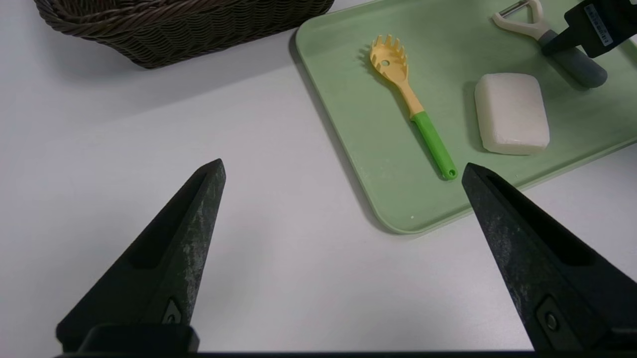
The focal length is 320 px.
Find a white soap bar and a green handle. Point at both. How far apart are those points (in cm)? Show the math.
White soap bar: at (509, 103), depth ≈ 32.0 cm
Green handle: at (441, 155), depth ≈ 31.5 cm
Offset across the image ≈ 8.9 cm
Depth offset = 32.0 - 31.5 = 0.5 cm
Total distance = sqrt(offset across the image^2 + depth offset^2) = sqrt(8.9^2 + 0.5^2) = 8.9 cm
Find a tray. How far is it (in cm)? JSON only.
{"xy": [459, 47], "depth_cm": 37.5}
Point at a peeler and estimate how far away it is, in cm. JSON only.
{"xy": [589, 73], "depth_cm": 35.0}
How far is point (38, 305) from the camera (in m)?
0.269
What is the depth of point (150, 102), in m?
0.336
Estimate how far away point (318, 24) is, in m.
0.369
